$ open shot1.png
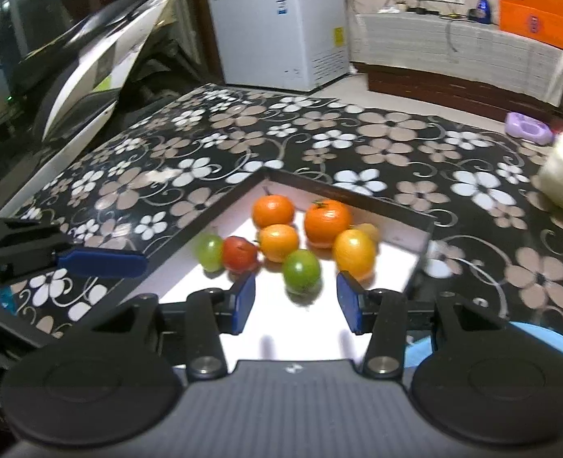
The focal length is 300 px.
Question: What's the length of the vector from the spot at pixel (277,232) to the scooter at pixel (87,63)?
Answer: ~42.0 inches

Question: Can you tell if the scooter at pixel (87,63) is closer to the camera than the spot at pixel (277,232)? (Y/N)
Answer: N

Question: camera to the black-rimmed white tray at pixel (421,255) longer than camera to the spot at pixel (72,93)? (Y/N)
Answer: N

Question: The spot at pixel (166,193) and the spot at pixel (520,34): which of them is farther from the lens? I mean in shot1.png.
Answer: the spot at pixel (520,34)

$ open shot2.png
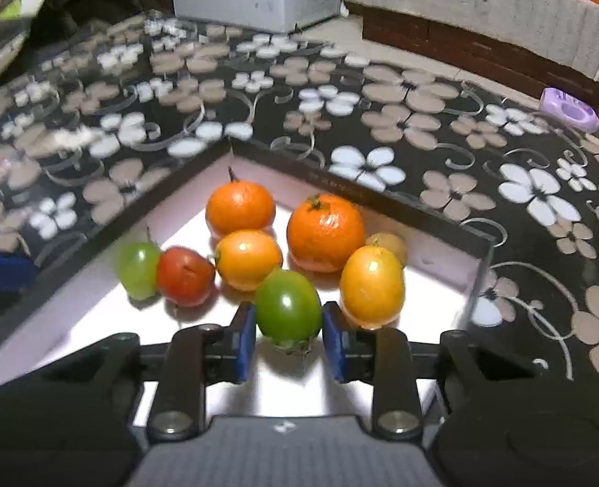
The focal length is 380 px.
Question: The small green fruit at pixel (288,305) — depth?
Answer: ~5.5 inches

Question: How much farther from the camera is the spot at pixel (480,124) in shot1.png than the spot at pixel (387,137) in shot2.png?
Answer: 37.2 inches

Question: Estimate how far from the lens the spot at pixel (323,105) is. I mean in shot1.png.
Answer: ~19.4 inches

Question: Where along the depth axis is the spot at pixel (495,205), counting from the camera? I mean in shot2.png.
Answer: ~10.1 inches

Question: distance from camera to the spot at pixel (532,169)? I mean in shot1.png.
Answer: ~11.3 inches

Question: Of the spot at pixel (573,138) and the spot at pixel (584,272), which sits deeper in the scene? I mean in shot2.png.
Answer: the spot at pixel (573,138)

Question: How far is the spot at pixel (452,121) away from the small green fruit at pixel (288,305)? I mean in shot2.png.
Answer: ~10.9 inches

